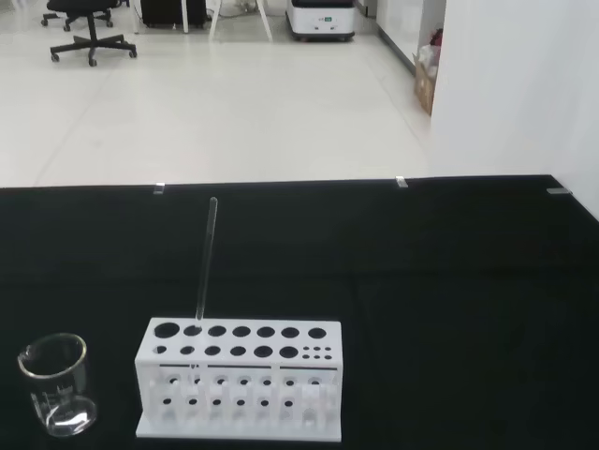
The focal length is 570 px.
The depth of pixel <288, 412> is 66 cm.
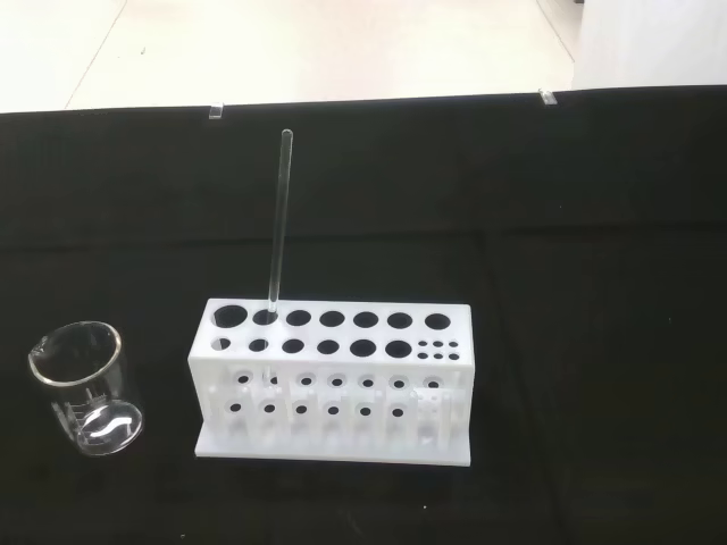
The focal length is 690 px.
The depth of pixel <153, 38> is 290 cm.
